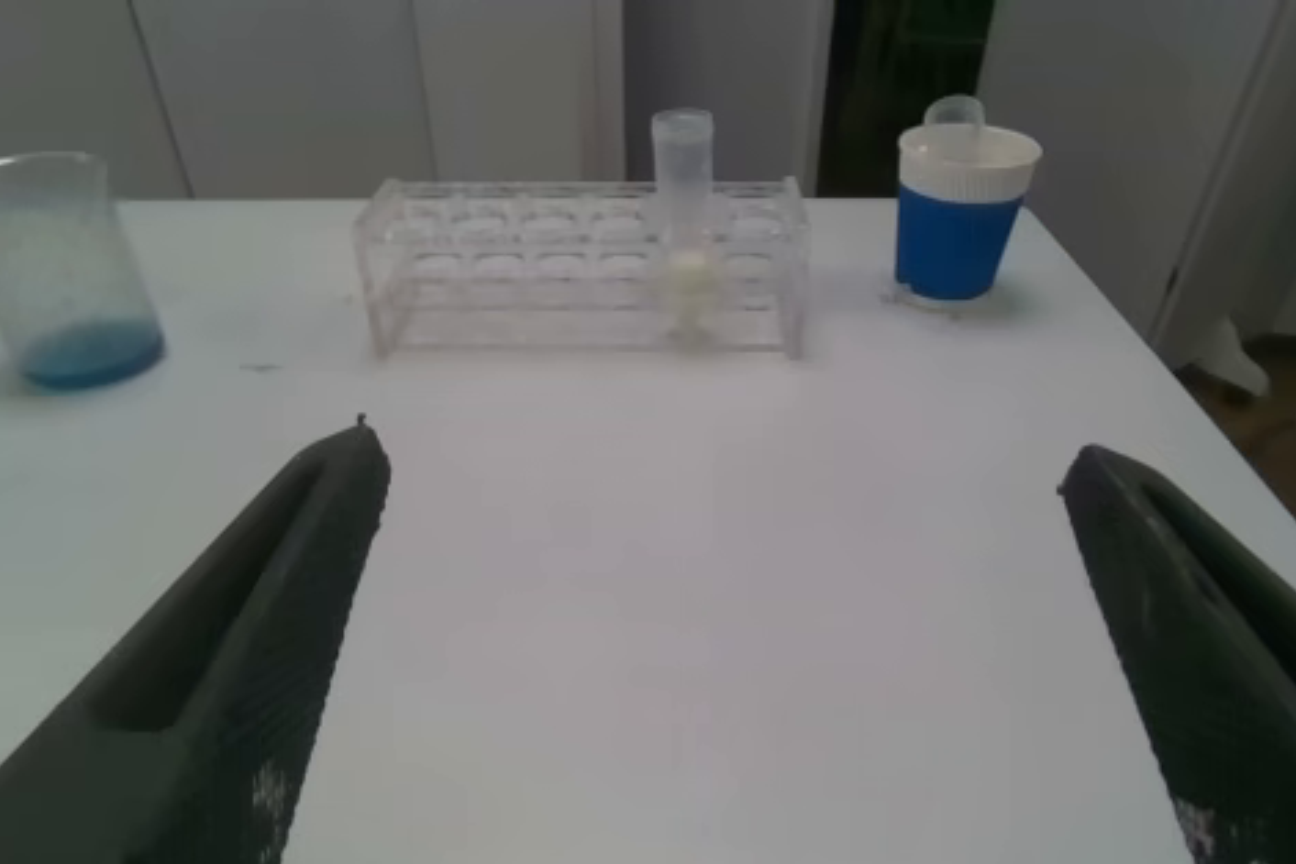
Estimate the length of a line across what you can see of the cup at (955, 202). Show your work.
Actual size ≈ 6.8 cm
Edge pixels: (899, 182), (1013, 224)
Size in the image = √((1013 − 899)² + (224 − 182)²) = 121 px
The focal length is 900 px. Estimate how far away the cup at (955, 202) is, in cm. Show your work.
Depth = focal length × actual size ÷ size in the image = 900 × 6.8 ÷ 121 = 50.6 cm
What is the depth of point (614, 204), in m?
0.521
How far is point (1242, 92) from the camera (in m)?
1.364
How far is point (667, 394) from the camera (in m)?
0.464
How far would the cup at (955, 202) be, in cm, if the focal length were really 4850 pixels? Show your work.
Depth = focal length × actual size ÷ size in the image = 4850 × 6.8 ÷ 121 = 272.6 cm
